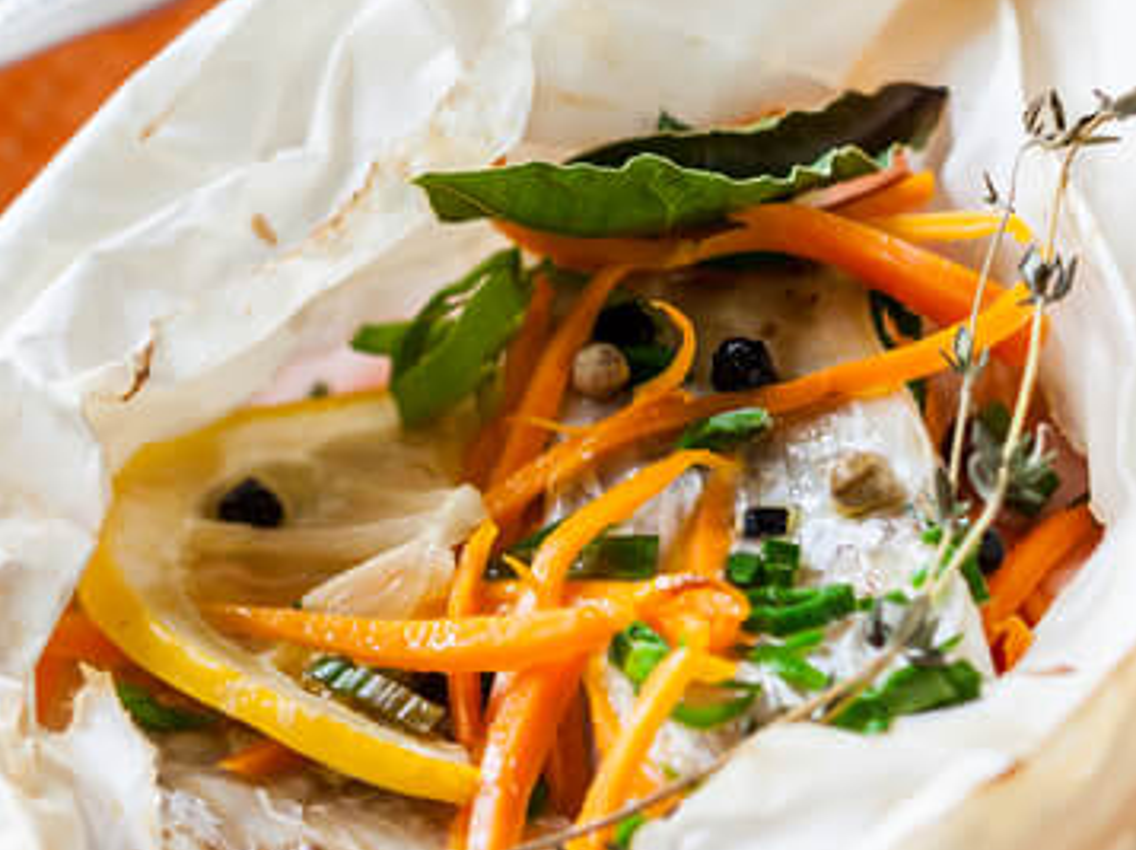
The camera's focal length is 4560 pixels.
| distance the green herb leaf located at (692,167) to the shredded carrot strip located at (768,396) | 1.0 in |
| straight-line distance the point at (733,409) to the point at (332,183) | 1.9 in |
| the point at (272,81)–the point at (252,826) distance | 3.2 in |
